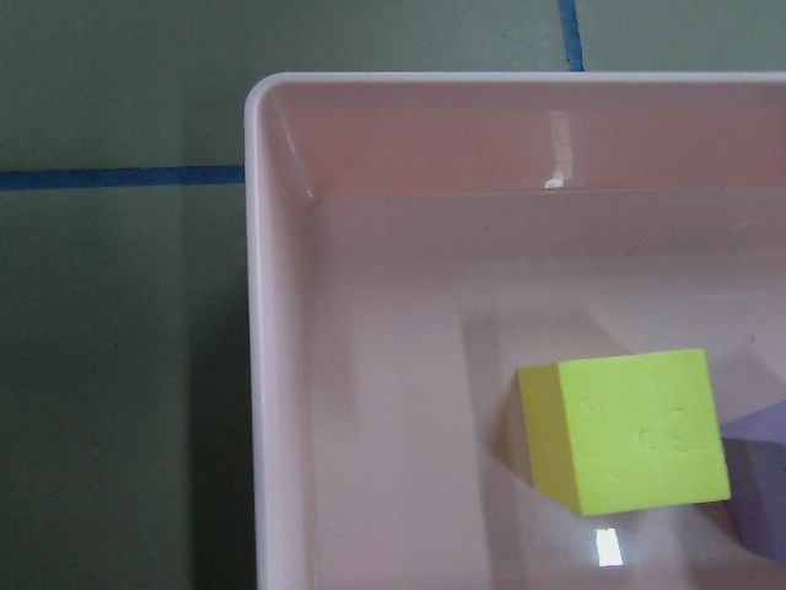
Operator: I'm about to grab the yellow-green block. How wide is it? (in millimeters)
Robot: about 82 millimeters
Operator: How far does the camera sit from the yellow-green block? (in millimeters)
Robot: about 233 millimeters
